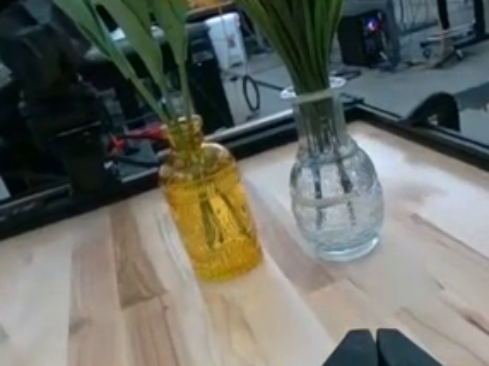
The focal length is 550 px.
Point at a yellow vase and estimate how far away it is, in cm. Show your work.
Pixel: (199, 173)
Opposite edges: (180, 119), (232, 275)
Span in pixels = √((232 - 180)² + (275 - 119)²) = 164 px
Physical span ≈ 13.1 cm
Distance = focal length · physical span / span in pixels = 550 · 13.1 / 164 = 43.9 cm
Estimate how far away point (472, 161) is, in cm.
56.2
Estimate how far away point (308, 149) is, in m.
0.414
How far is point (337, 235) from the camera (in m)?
0.432
